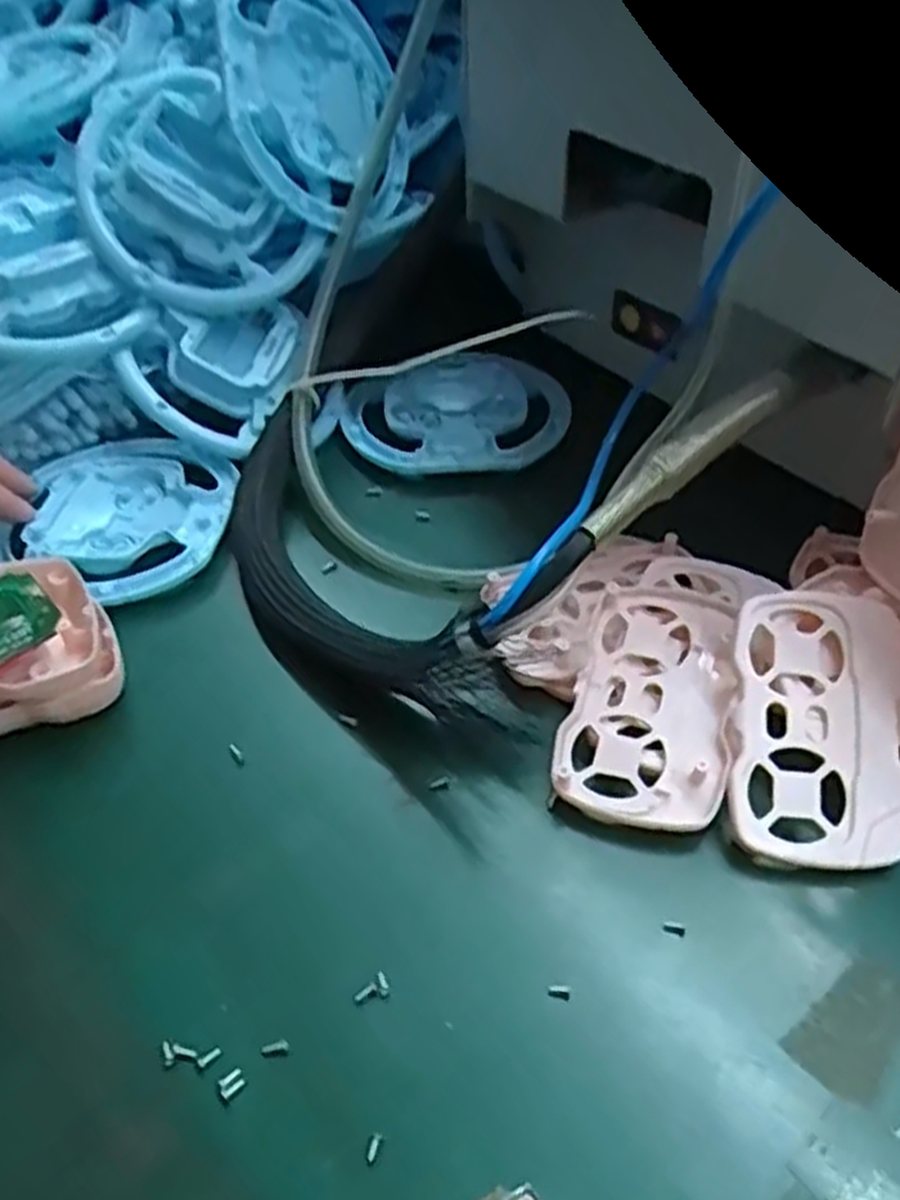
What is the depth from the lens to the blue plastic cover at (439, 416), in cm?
43.3
